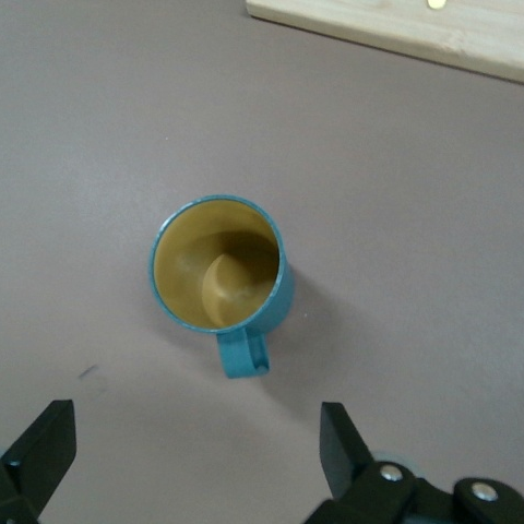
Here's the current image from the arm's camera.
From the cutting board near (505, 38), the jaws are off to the left as seen in the photo.
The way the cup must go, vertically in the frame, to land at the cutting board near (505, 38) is up.
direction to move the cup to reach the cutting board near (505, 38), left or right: right
